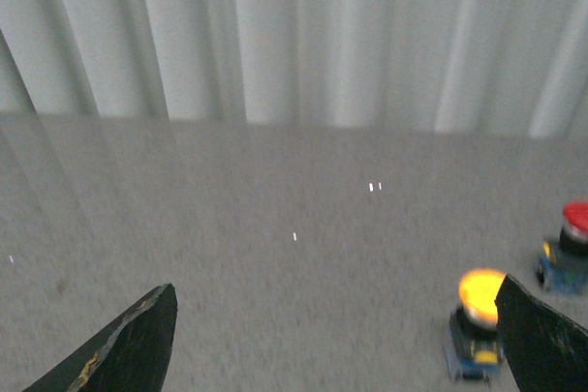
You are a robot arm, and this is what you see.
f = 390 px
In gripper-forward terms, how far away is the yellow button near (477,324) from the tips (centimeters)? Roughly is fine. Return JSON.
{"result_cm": 10}

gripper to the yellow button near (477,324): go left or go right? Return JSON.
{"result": "right"}

